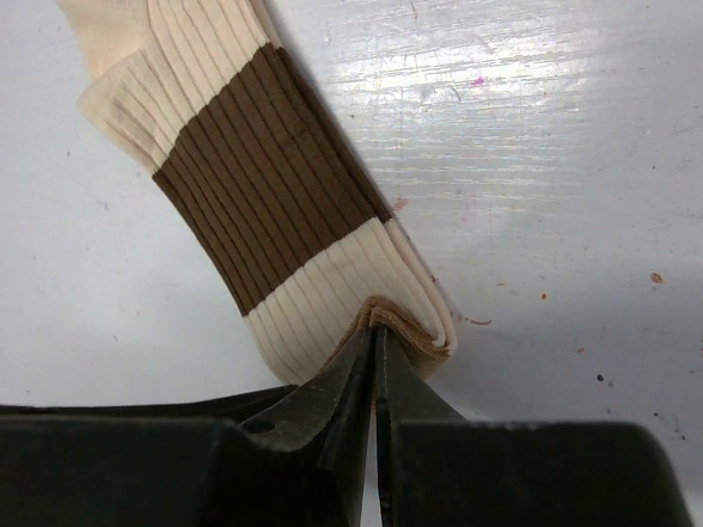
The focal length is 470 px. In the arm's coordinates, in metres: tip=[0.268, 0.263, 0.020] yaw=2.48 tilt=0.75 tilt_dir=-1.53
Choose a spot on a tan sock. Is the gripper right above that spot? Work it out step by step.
Tan sock: pixel (193, 90)
Where the gripper would land: (394, 330)
Error right in the picture ≈ -0.080 m
Error up in the picture ≈ 0.077 m
Picture right, in the arm's axes = (cos(yaw), sin(yaw)) = (cos(2.48), sin(2.48)) = (-0.789, 0.614)
Picture up, in the arm's axes = (-sin(yaw), cos(yaw)) = (-0.614, -0.789)
Move = error right * picture right + error up * picture up = -0.080 * (-0.789, 0.614) + 0.077 * (-0.614, -0.789) = (0.016, -0.110) m
Target = tip + move = (0.268, 0.263) + (0.016, -0.110) = (0.284, 0.153) m
Distance to move = sqrt(0.016^2 + (-0.110)^2) = 0.111 m
Lined up (within 0.02 m)? 0.111 >= 0.02, so no
